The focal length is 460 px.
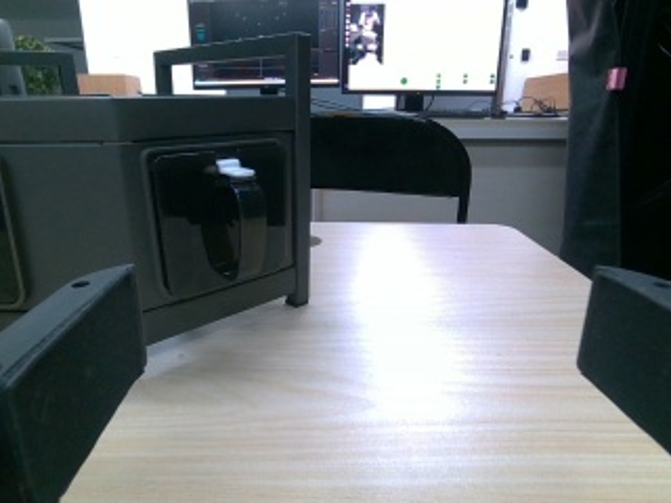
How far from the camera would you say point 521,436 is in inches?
8.57

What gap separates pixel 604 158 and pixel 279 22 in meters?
1.272

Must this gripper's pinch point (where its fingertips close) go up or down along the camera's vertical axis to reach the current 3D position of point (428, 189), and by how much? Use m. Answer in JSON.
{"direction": "up", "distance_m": 0.133}

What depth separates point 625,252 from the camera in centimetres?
128.4

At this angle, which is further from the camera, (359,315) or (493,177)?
(493,177)

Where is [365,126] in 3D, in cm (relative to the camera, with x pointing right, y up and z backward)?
(6.2, 26.1, -95.6)

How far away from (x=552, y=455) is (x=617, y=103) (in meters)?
1.274

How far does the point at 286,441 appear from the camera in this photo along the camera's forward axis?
0.678 feet

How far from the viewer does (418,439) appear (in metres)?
0.213

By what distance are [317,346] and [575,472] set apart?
0.498 ft

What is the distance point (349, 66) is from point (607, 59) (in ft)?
2.977

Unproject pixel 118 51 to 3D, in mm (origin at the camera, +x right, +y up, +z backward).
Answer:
(-1736, 1602, -3562)

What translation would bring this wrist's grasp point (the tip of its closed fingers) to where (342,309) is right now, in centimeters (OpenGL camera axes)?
(0.1, -3.8, -23.8)

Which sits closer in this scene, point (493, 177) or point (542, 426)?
point (542, 426)

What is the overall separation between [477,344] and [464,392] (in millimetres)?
60

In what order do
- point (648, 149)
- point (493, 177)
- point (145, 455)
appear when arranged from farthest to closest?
point (493, 177)
point (648, 149)
point (145, 455)

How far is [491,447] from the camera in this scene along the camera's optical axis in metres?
0.209

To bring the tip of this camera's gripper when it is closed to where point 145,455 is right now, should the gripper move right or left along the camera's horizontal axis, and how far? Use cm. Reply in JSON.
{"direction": "left", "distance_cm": 8.7}

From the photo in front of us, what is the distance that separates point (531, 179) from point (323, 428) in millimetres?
1577

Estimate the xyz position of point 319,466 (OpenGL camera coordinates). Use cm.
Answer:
(-0.7, -9.2, -19.4)

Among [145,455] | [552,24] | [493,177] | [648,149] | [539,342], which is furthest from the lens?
[552,24]

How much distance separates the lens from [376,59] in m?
1.774

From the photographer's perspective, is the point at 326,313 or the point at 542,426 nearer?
the point at 542,426

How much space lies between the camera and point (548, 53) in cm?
352.1

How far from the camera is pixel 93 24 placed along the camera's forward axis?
11.586 feet

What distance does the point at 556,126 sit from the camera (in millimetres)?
1536

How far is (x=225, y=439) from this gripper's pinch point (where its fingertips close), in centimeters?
13.5
